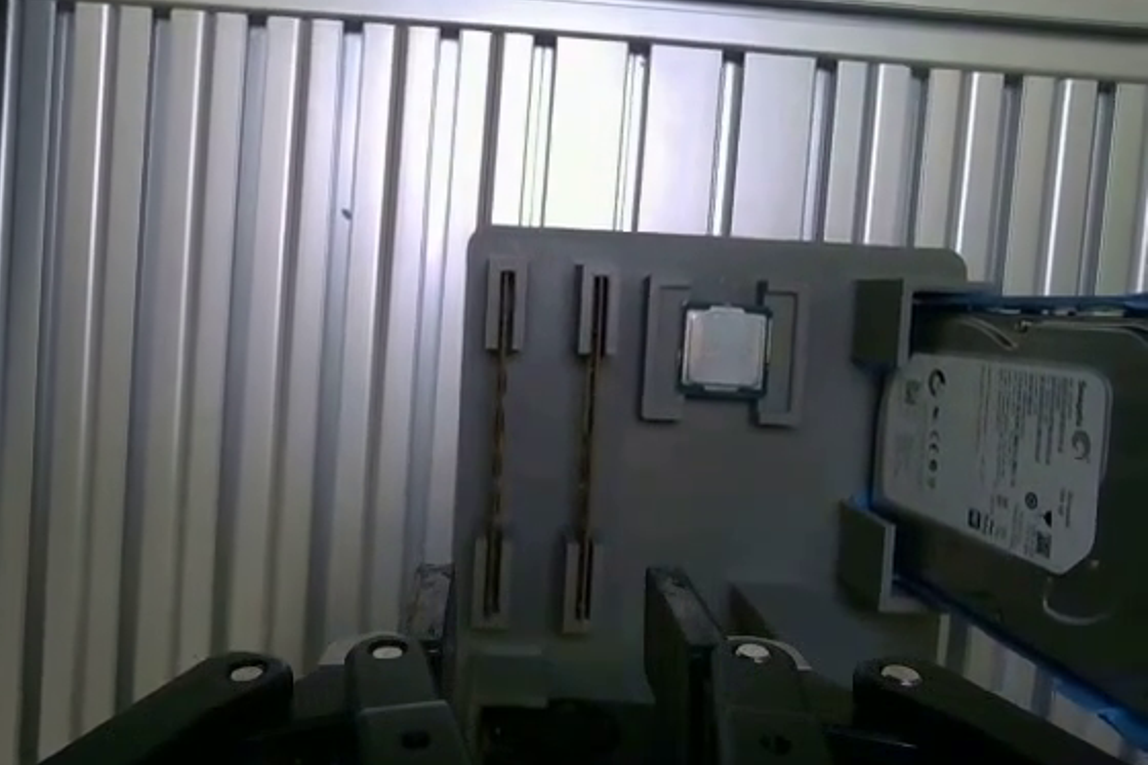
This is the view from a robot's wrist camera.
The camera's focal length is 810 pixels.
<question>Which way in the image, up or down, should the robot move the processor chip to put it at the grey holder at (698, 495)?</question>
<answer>down</answer>
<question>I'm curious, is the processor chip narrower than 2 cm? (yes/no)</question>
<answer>no</answer>
